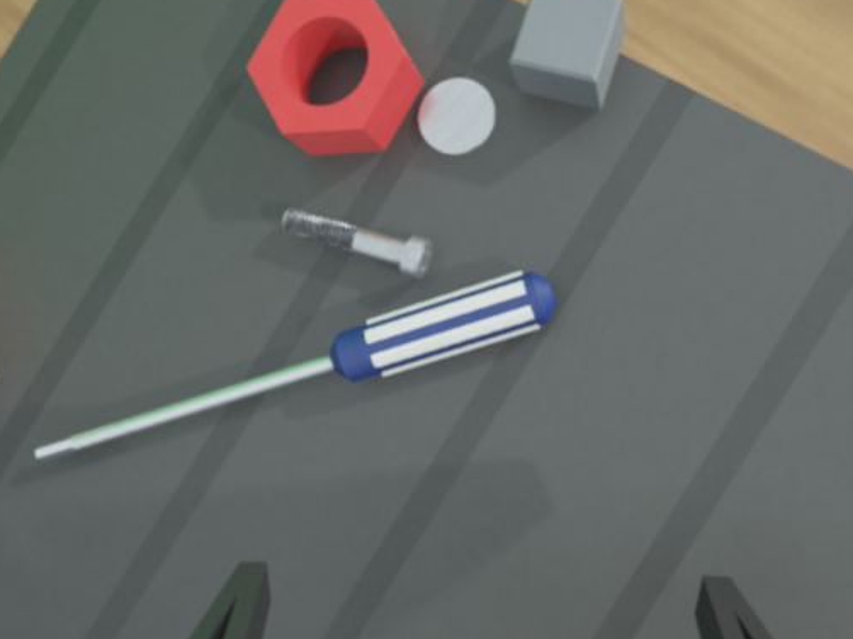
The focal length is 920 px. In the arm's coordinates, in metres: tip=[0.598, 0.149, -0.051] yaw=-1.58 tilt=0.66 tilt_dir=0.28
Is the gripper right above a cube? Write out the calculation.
Cube: at (568, 43)
Where the gripper would land if it went straight down: (516, 555)
Offset right in the picture ≈ 0.012 m
Offset up in the picture ≈ 0.106 m
Picture right, in the arm's axes = (cos(yaw), sin(yaw)) = (cos(-1.58), sin(-1.58)) = (-0.009, -1.000)
Picture up, in the arm's axes = (-sin(yaw), cos(yaw)) = (1.000, -0.009)
Move = offset right · picture right + offset up · picture up = 0.012 · (-0.009, -1.000) + 0.106 · (1.000, -0.009) = (0.106, -0.013) m
Goal = tip + move = (0.598, 0.149) + (0.106, -0.013) = (0.704, 0.136) m
Distance to move = √(0.106² + (-0.013)²) = 0.107 m
Lined up (within 0.02 m)? 0.107 ≥ 0.02, so no
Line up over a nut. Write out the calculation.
Nut: at (305, 50)
Where the gripper would land if it went straight down: (516, 555)
Offset right in the picture ≈ -0.050 m
Offset up in the picture ≈ 0.113 m
Picture right, in the arm's axes = (cos(yaw), sin(yaw)) = (cos(-1.58), sin(-1.58)) = (-0.009, -1.000)
Picture up, in the arm's axes = (-sin(yaw), cos(yaw)) = (1.000, -0.009)
Move = offset right · picture right + offset up · picture up = -0.050 · (-0.009, -1.000) + 0.113 · (1.000, -0.009) = (0.113, 0.049) m
Goal = tip + move = (0.598, 0.149) + (0.113, 0.049) = (0.711, 0.198) m
Distance to move = √(0.113² + 0.049²) = 0.123 m
Lined up before moving (within 0.02 m)? 0.123 ≥ 0.02, so no
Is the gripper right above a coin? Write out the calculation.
Coin: at (457, 116)
Where the gripper would land if it went straight down: (516, 555)
Offset right in the picture ≈ -0.015 m
Offset up in the picture ≈ 0.097 m
Picture right, in the arm's axes = (cos(yaw), sin(yaw)) = (cos(-1.58), sin(-1.58)) = (-0.009, -1.000)
Picture up, in the arm's axes = (-sin(yaw), cos(yaw)) = (1.000, -0.009)
Move = offset right · picture right + offset up · picture up = -0.015 · (-0.009, -1.000) + 0.097 · (1.000, -0.009) = (0.097, 0.014) m
Goal = tip + move = (0.598, 0.149) + (0.097, 0.014) = (0.695, 0.163) m
Distance to move = √(0.097² + 0.014²) = 0.098 m
Lined up (within 0.02 m)? 0.098 ≥ 0.02, so no
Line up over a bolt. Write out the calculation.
Bolt: at (362, 242)
Where the gripper would land if it went straight down: (516, 555)
Offset right in the picture ≈ -0.035 m
Offset up in the picture ≈ 0.067 m
Picture right, in the arm's axes = (cos(yaw), sin(yaw)) = (cos(-1.58), sin(-1.58)) = (-0.009, -1.000)
Picture up, in the arm's axes = (-sin(yaw), cos(yaw)) = (1.000, -0.009)
Move = offset right · picture right + offset up · picture up = -0.035 · (-0.009, -1.000) + 0.067 · (1.000, -0.009) = (0.067, 0.034) m
Goal = tip + move = (0.598, 0.149) + (0.067, 0.034) = (0.665, 0.183) m
Distance to move = √(0.067² + 0.034²) = 0.075 m
Lined up before moving (within 0.02 m)? 0.075 ≥ 0.02, so no
